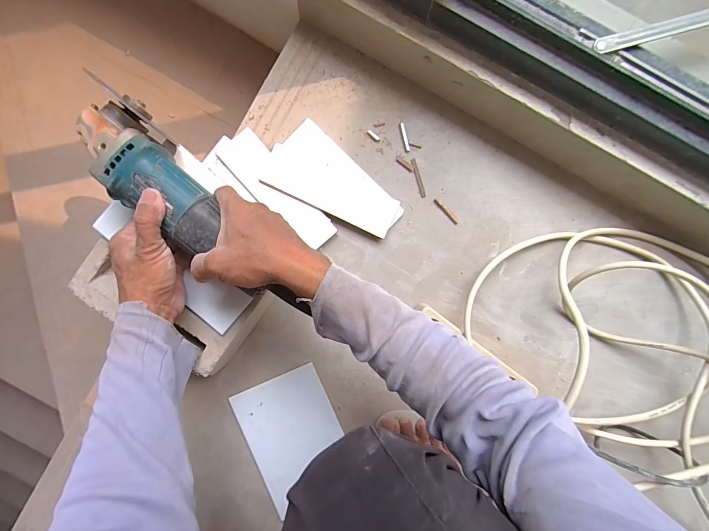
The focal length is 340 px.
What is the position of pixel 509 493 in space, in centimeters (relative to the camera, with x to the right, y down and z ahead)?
(10.3, 15.1, 22.5)

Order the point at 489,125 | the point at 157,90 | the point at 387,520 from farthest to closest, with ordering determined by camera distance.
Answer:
the point at 157,90
the point at 489,125
the point at 387,520

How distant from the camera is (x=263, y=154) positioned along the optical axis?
489 millimetres

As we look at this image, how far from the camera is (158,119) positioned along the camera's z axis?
0.659 meters

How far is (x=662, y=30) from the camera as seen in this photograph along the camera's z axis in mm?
369

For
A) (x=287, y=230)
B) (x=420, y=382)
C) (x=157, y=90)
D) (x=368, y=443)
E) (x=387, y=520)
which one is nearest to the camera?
(x=387, y=520)

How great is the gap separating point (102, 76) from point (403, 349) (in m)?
0.765

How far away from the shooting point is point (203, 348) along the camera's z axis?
1.345ft

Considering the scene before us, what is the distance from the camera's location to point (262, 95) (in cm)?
50.2

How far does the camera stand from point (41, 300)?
0.666m

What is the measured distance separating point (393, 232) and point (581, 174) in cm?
27.6

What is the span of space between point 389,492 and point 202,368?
313 mm

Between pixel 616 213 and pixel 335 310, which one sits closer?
pixel 335 310

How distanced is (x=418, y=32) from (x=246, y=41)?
392mm

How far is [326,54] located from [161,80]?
0.368 m

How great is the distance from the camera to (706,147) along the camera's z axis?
38.1 centimetres

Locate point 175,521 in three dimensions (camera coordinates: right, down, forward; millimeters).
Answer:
(-144, 206, 274)

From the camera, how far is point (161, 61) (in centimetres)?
65.9

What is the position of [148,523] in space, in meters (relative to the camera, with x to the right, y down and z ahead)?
(-0.158, 0.199, 0.262)

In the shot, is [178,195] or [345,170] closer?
[178,195]

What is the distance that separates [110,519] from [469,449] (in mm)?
272

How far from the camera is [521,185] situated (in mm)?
502

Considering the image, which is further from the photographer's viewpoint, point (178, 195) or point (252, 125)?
point (252, 125)
